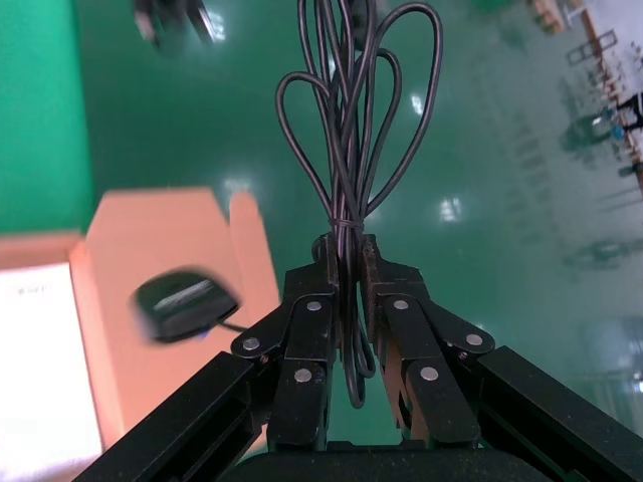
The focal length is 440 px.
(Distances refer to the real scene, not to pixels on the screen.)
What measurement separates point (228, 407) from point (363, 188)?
84 millimetres

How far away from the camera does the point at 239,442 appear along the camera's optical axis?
9.2 centimetres

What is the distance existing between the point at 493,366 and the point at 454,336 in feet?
0.040

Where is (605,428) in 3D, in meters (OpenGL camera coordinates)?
(0.049, -0.032, -0.075)

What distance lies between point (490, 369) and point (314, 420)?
3.9cm

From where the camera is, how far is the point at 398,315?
108 mm

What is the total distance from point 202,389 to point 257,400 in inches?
0.62

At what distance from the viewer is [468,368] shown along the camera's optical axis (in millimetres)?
97

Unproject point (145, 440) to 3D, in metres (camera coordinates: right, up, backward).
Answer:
(-0.030, -0.034, -0.074)

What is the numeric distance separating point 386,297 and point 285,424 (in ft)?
0.168

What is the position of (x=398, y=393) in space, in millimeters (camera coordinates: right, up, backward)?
(17, -34, -96)

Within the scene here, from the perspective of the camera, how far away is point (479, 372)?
0.094m

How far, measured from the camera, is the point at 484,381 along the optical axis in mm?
93

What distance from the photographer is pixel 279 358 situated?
10.2 cm

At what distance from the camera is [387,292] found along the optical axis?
120 mm

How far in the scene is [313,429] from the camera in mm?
74

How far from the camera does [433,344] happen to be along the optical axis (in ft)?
0.317
